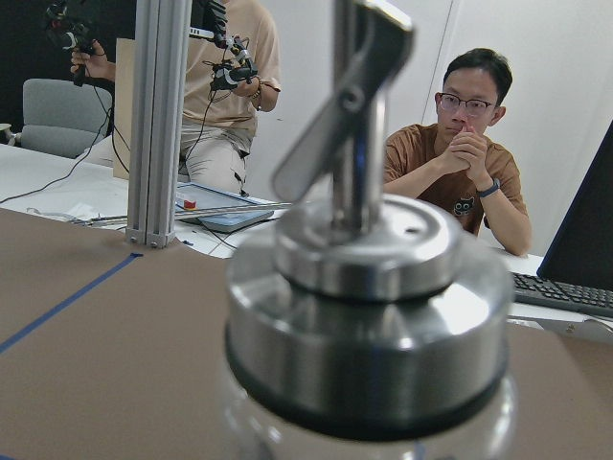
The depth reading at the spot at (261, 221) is 116.3 centimeters.
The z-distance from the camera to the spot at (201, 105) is 170.6 centimeters.
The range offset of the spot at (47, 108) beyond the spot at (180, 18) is 184.9 centimeters.
